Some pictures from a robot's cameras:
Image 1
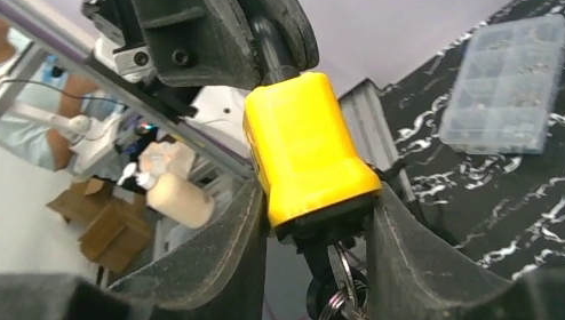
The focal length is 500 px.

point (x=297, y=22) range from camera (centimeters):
13.7
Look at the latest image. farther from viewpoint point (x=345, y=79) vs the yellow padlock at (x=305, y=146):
point (x=345, y=79)
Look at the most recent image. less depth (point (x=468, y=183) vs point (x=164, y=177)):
point (x=468, y=183)
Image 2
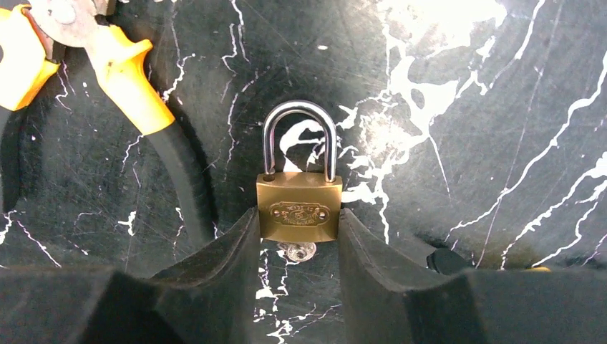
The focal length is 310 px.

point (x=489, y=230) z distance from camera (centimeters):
15.6
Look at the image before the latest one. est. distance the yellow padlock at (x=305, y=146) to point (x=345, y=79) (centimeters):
80.2
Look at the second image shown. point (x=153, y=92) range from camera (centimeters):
11.4
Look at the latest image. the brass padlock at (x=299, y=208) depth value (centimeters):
13.5
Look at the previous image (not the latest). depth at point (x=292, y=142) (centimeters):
11.8
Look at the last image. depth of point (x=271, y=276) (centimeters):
17.3
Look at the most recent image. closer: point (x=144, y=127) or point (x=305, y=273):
point (x=144, y=127)
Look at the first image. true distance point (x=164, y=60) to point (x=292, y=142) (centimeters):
9.6
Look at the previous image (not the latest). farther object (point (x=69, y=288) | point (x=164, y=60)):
point (x=164, y=60)
